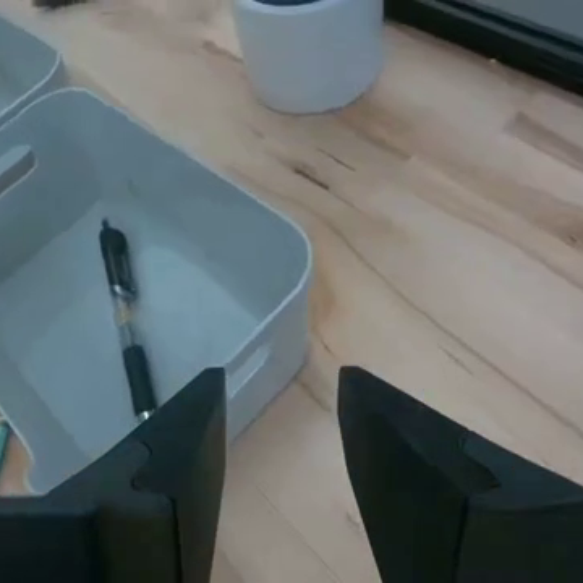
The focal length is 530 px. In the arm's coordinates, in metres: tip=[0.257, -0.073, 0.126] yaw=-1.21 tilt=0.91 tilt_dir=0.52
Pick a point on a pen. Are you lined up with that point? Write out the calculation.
Pen: at (112, 240)
Where the gripper would land if lowered straight down: (320, 502)
Error right in the image ≈ -0.111 m
Error up in the image ≈ 0.150 m
Image right, in the arm's axes = (cos(yaw), sin(yaw)) = (cos(-1.21), sin(-1.21)) = (0.353, -0.936)
Image up, in the arm's axes = (-sin(yaw), cos(yaw)) = (0.936, 0.353)
Move = error right × image right + error up × image up = -0.111 × (0.353, -0.936) + 0.150 × (0.936, 0.353) = (0.101, 0.157) m
Target = tip + move = (0.257, -0.073) + (0.101, 0.157) = (0.358, 0.084) m
Distance to move = √(0.101² + 0.157²) = 0.187 m
Lined up (within 0.02 m)? 0.187 ≥ 0.02, so no
